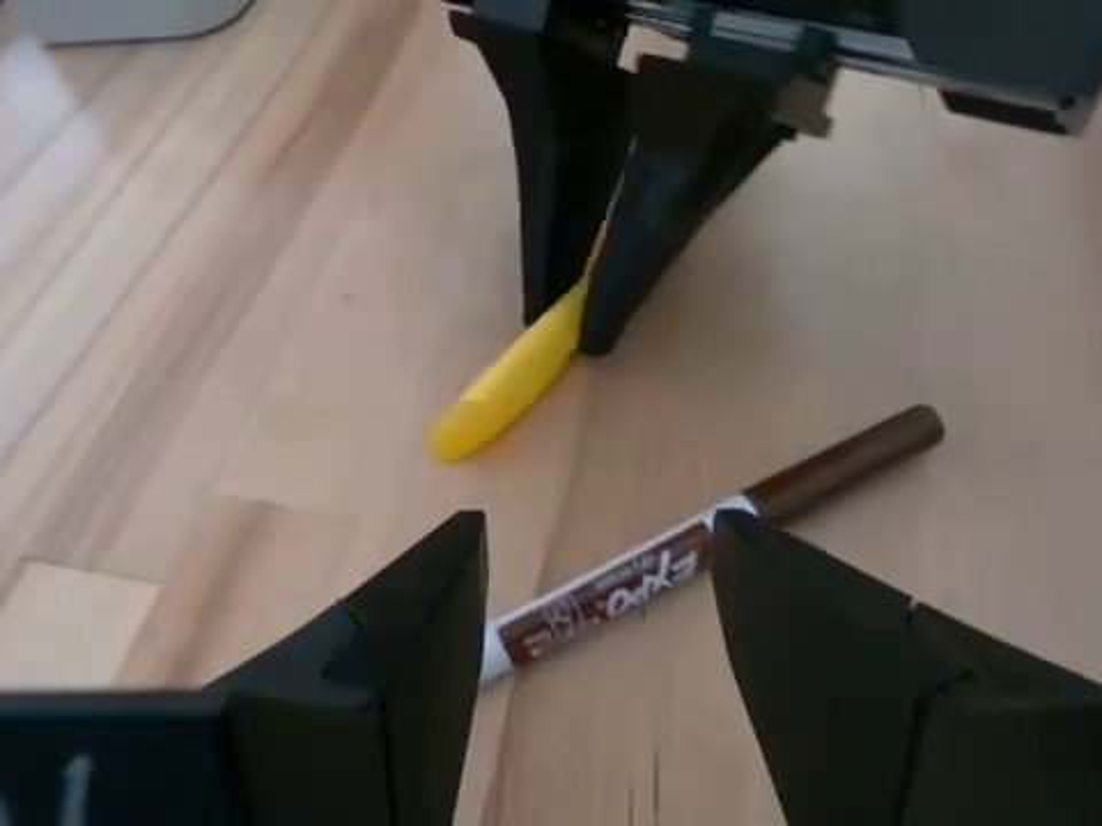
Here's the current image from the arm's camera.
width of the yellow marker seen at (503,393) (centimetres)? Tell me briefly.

Just about 1.5 cm.

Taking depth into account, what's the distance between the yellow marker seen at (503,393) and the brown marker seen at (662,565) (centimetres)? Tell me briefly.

That's roughly 5.9 cm.

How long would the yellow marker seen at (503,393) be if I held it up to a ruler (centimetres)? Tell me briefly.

I'd say 5.3 cm.

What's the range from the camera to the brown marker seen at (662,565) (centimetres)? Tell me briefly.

It's 15.7 cm away.

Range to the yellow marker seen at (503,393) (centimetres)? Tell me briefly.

Roughly 18.7 cm.

